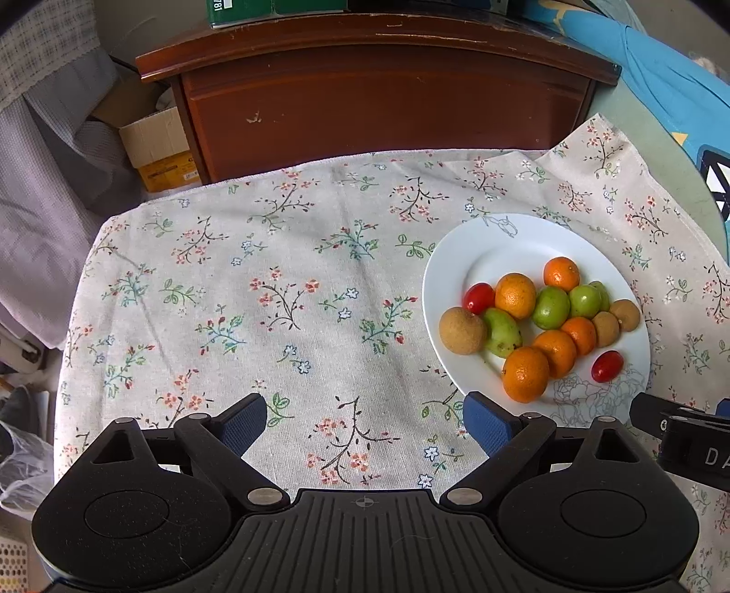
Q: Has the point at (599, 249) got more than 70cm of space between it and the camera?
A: No.
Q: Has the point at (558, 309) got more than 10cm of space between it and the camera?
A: Yes.
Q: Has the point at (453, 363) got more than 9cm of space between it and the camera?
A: Yes.
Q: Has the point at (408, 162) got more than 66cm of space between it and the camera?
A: No.
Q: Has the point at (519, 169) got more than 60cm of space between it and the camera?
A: No.
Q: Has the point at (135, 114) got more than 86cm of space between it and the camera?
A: No.
